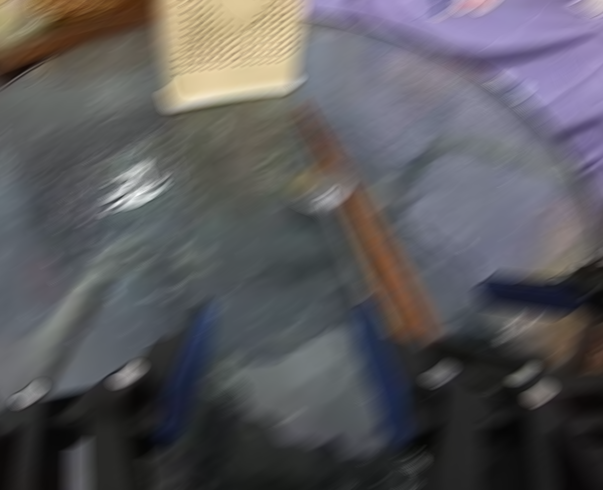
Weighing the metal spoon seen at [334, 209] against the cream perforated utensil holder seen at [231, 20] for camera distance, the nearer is the metal spoon.
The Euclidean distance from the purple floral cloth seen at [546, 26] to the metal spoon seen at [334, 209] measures 0.82 m.
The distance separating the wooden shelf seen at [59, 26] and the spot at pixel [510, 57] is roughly 1.08 m.
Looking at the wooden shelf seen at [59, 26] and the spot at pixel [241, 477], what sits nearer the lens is the spot at pixel [241, 477].
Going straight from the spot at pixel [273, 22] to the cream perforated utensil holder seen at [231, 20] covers 0.04 m.
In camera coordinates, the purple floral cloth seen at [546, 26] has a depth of 0.56 m.
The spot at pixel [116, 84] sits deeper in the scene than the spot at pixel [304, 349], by 0.18 m.
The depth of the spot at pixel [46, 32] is 0.54 m.
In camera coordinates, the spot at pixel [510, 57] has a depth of 0.63 m.
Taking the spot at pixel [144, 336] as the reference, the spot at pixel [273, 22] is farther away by 0.12 m.
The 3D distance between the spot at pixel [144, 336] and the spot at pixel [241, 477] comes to 0.08 m.
